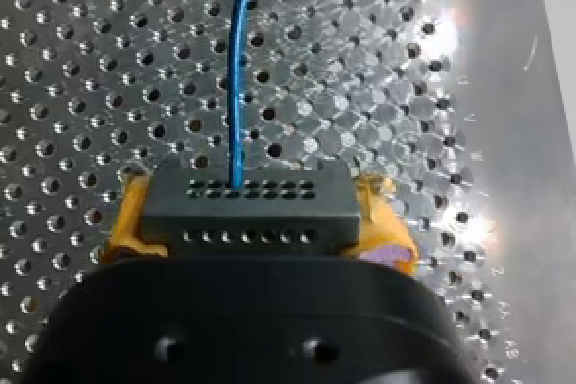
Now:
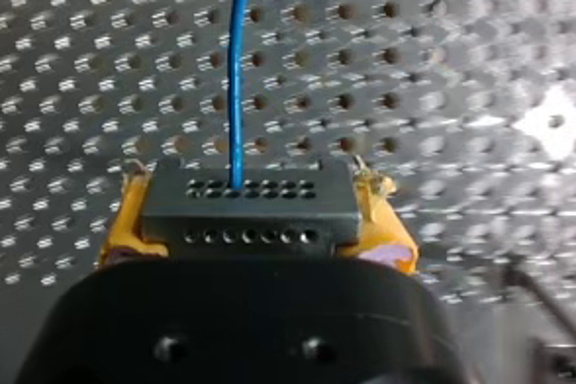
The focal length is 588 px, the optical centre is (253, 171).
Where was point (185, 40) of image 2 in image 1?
[35, 246]
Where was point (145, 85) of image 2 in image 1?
[3, 290]
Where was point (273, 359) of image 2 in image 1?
on the gripper
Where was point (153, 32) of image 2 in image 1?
[6, 243]
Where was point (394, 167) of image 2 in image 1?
hidden
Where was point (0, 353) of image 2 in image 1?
out of view
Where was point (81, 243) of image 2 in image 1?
out of view
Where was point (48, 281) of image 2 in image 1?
out of view
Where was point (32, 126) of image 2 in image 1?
out of view
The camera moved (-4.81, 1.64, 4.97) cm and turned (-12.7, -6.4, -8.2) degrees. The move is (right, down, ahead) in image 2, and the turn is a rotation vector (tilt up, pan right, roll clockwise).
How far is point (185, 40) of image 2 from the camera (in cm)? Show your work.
Match in image 1: (35, 246)
Lens distortion: small
Without the rotation = (35, 246) rotated by (12.7, 6.4, 8.2) degrees = (108, 89)
Parallax in x = 108 − 185 = -77 px
Pixels from centre = 108 − 253 = -145 px
Depth = (focal length × move right − pixels from centre × move ahead) ÷ parallax = (588 × (-4.81) − (-145) × 4.97) ÷ (-77) = (-2828.28 − (-720.65)) ÷ (-77) = -2107.63 ÷ (-77) = 27.4 cm
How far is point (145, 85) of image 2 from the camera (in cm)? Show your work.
Match in image 1: (3, 290)
Lens distortion: small
Without the rotation = (3, 290) rotated by (12.7, 6.4, 8.2) degrees = (76, 126)
Parallax in x = 76 − 145 = -69 px
Pixels from centre = 76 − 253 = -177 px
Depth = (focal length × move right − pixels from centre × move ahead) ÷ parallax = (588 × (-4.81) − (-177) × 4.97) ÷ (-69) = (-2828.28 − (-879.69)) ÷ (-69) = -1948.59 ÷ (-69) = 28.2 cm
